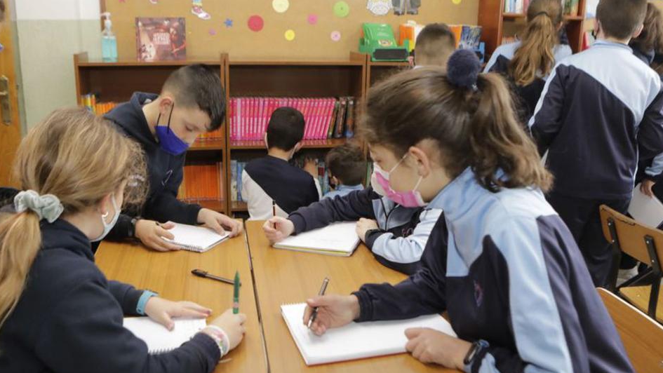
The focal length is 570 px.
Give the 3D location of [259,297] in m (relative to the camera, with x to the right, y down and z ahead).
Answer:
(-0.19, 0.30, 1.54)

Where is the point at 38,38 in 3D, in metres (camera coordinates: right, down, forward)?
(-1.77, -0.90, 3.39)

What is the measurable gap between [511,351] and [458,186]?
354 millimetres

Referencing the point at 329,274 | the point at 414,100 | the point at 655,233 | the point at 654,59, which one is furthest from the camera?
the point at 654,59

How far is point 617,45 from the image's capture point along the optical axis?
268 centimetres

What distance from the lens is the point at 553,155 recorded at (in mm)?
2854

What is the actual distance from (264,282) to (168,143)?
31.1 inches

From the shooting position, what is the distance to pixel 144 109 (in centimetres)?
212

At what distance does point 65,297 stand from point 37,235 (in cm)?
12

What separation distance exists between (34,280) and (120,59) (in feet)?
9.38

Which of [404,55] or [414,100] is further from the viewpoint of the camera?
[404,55]

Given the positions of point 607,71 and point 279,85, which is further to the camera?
point 279,85

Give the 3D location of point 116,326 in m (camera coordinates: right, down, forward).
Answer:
(-0.39, 0.25, 1.03)

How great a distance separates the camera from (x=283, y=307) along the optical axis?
1.46 metres

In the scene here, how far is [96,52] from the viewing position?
353cm

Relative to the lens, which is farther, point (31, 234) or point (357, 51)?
point (357, 51)

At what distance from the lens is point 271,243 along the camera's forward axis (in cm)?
191

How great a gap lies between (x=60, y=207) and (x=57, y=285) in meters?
0.15

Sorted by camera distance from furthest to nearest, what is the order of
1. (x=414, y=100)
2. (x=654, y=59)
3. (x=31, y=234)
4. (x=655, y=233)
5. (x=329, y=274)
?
(x=654, y=59)
(x=655, y=233)
(x=329, y=274)
(x=414, y=100)
(x=31, y=234)

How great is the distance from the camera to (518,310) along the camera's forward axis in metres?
1.04

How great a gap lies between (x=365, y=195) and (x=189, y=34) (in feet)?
6.88

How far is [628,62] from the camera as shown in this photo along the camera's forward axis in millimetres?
2659

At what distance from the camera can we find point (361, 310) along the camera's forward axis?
1370 millimetres
